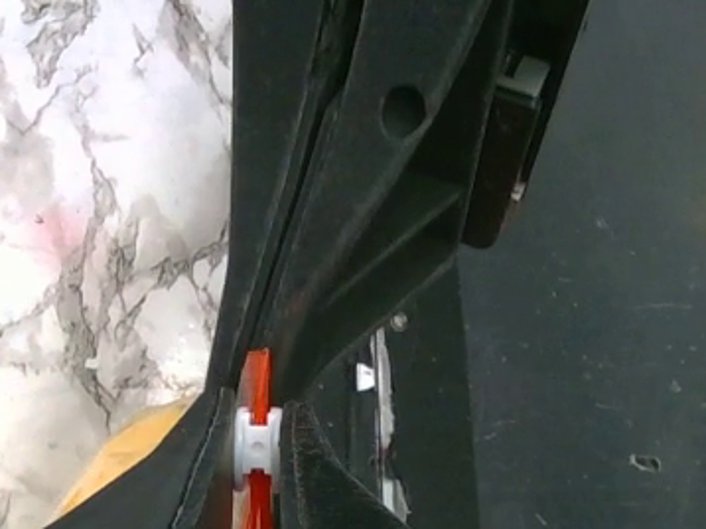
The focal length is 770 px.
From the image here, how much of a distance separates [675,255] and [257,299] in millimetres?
519

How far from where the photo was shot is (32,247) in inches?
15.40

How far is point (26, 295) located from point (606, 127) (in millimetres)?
446

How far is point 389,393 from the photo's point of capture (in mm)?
453

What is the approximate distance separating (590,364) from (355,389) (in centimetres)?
17.8

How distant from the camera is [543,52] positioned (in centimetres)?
16.6

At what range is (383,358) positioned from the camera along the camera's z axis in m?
0.459

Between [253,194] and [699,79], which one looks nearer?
[253,194]

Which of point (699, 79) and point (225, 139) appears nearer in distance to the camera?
point (225, 139)

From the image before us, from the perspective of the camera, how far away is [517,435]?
1.582 ft

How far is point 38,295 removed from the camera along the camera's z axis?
384 millimetres

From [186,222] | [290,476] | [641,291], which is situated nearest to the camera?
[290,476]

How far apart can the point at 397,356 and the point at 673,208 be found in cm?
28.6

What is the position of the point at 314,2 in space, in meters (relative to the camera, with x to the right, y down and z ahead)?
(-0.007, -0.045, 0.137)

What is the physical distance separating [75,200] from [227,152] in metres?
0.097

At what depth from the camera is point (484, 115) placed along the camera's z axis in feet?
0.528

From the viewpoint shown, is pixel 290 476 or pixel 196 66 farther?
pixel 196 66

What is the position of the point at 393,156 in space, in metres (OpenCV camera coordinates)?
(0.007, -0.019, 0.141)

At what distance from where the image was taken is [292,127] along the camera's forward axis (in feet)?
0.475

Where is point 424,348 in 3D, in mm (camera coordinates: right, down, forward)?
(43, 51, 474)

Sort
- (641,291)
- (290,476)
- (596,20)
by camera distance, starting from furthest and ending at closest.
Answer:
(596,20)
(641,291)
(290,476)

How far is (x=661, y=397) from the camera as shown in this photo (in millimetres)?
546

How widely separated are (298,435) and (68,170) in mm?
340
